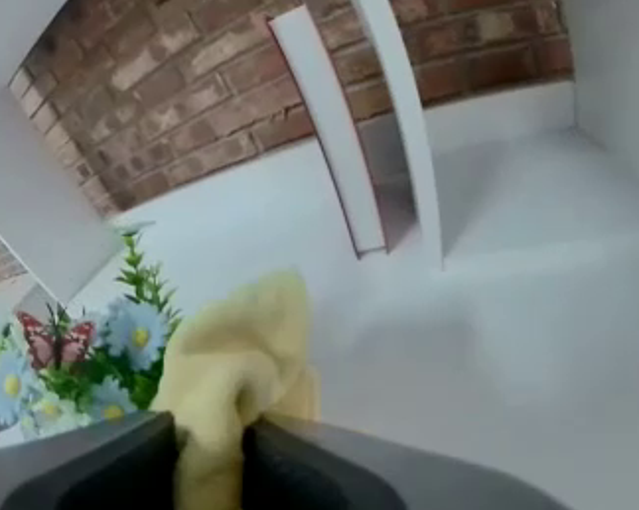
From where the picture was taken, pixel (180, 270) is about 45.0 cm away.
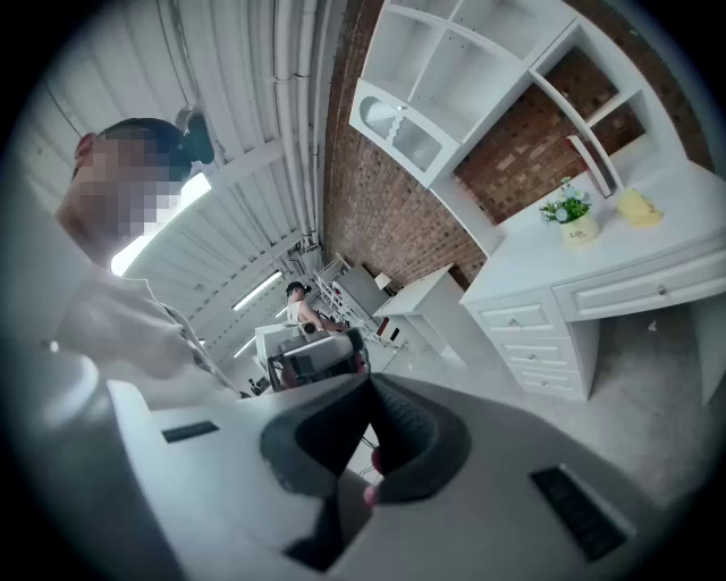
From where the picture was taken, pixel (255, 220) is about 213.7 cm away.
